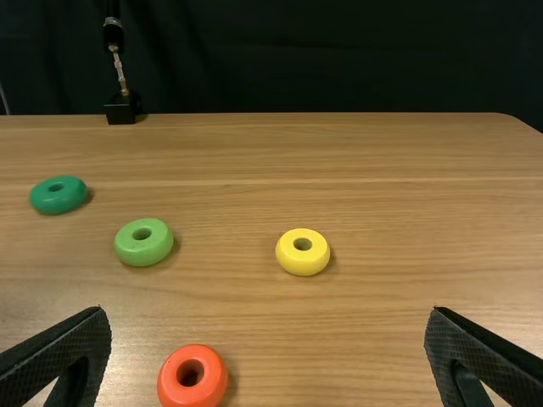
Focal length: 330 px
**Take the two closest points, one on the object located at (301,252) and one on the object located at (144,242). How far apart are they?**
95 millimetres

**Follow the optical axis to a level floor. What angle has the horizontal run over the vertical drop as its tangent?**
53 deg

